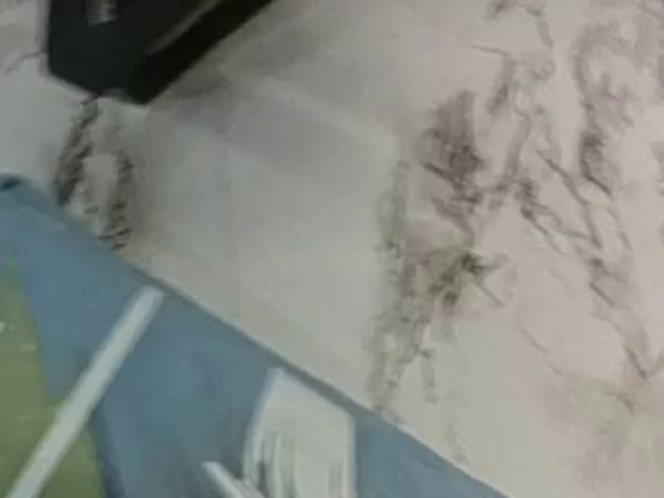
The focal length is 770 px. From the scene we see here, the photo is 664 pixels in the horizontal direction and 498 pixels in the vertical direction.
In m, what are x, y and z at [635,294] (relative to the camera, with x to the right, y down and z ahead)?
(0.102, 0.013, 0.245)

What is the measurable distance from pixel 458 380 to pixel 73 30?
0.139 meters

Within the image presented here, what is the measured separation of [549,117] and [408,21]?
60 millimetres

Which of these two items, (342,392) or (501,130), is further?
(501,130)

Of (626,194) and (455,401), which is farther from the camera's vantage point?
(626,194)

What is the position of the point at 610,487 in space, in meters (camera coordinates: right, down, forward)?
(0.086, 0.068, 0.214)

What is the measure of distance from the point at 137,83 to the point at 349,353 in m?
0.104

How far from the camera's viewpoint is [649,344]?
23.8 centimetres

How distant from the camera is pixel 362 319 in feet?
0.716

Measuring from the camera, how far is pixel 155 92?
0.753 ft

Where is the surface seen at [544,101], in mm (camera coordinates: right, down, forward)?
(78, -54, 271)

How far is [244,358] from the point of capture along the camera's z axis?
0.670 ft

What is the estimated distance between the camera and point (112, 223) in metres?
0.214

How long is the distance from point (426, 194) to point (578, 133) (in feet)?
0.232

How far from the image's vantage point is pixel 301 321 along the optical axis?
0.214 metres

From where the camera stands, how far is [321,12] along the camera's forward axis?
26.5 centimetres

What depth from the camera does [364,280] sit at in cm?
22.3

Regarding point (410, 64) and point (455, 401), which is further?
point (410, 64)

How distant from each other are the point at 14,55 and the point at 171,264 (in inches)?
3.63

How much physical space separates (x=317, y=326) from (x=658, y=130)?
0.162m

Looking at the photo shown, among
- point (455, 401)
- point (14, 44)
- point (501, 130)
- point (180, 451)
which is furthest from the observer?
point (501, 130)

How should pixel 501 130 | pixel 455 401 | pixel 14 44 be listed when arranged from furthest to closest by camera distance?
1. pixel 501 130
2. pixel 14 44
3. pixel 455 401

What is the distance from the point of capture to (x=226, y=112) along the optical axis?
238mm
